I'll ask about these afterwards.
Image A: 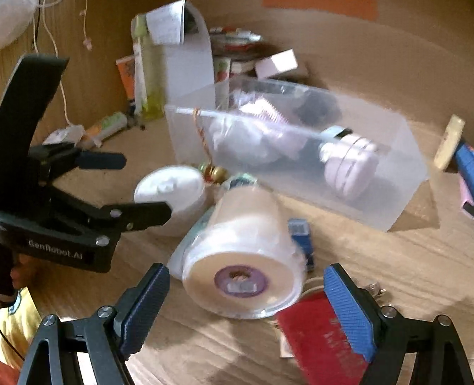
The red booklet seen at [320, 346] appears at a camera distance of 9 cm.
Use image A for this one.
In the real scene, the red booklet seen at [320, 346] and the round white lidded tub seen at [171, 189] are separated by 16 cm, point to point.
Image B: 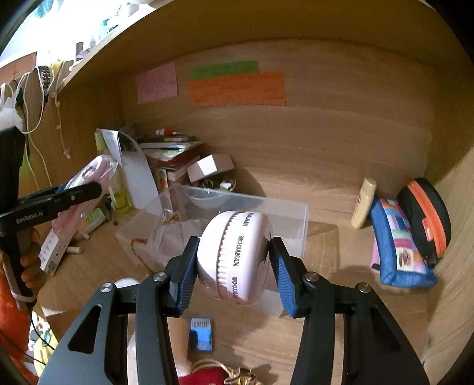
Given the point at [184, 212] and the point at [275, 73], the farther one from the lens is the point at [184, 212].
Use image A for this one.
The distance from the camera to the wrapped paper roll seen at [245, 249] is 9 cm.
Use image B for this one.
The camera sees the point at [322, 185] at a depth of 34 cm.
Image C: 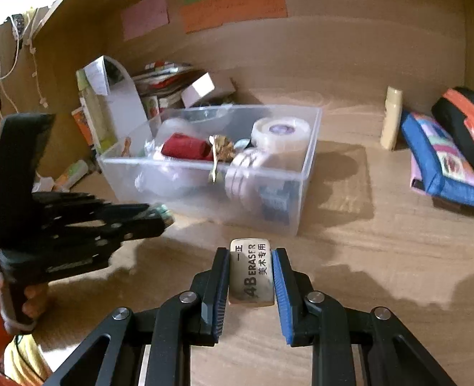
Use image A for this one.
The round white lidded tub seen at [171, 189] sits 18 cm from the camera.
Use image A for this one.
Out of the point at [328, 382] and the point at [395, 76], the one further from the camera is the point at [395, 76].
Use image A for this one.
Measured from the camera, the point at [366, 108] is 24 cm away.
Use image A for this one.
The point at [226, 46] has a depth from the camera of 28 cm.
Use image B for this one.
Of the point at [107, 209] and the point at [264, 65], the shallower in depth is the point at [264, 65].
